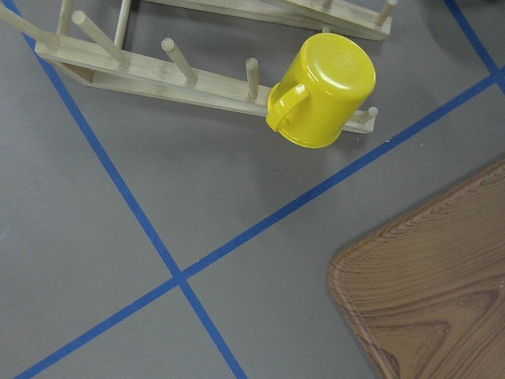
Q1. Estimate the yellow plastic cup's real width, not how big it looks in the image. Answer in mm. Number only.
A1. 63

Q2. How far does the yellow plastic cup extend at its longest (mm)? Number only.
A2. 94

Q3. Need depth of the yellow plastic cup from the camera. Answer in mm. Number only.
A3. 274

